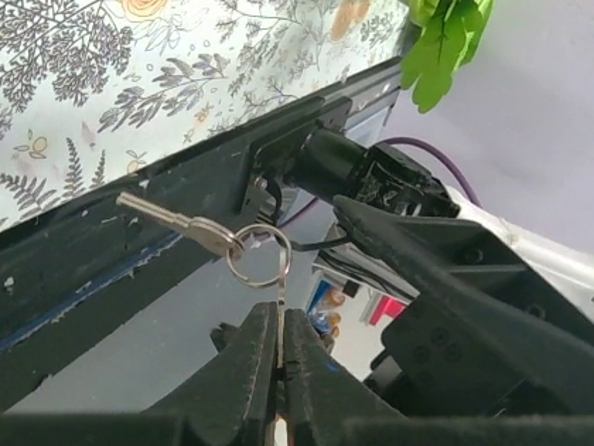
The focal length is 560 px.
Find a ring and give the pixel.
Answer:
(256, 254)

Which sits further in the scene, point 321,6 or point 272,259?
point 272,259

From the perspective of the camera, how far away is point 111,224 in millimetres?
326

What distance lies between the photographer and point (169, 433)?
0.033 meters

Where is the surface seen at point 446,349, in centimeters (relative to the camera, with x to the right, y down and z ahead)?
(5.5, 4.7, 20.5)

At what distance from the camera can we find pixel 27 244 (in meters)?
0.270

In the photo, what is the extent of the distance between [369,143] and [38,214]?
57.0 cm

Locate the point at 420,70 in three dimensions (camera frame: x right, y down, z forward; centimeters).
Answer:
(8.6, -10.6, 39.3)

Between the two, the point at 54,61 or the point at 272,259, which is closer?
the point at 54,61

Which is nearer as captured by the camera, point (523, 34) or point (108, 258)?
point (108, 258)

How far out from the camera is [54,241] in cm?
28.8

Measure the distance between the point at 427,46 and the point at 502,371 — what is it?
0.266 m

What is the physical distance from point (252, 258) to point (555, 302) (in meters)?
0.418

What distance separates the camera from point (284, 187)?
0.540 m

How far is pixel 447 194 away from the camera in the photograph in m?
0.470

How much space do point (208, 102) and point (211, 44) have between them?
39mm

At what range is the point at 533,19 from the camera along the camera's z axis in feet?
2.141

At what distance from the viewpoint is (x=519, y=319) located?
15.9 centimetres
